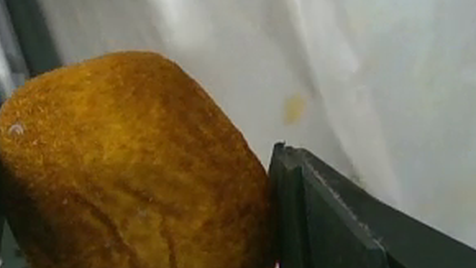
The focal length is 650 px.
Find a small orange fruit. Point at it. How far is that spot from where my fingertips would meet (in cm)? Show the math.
Where the fingertips would meet: pixel (146, 162), depth ~ 14.9 cm
Small orange fruit: pixel (127, 193), depth ~ 12.2 cm
Forward = object depth - fingertip depth = 12.2 - 14.9 = -2.7 cm
Right of the fingertips ~ -0.3 cm
Down from the fingertips ~ 0.3 cm
Straight-line distance = sqrt(forward**2 + right**2 + down**2) = sqrt((-2.7)**2 + (-0.3)**2 + 0.3**2) = 2.7 cm
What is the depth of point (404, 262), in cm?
7.9
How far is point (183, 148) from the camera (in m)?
0.127
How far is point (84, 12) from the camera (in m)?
0.395
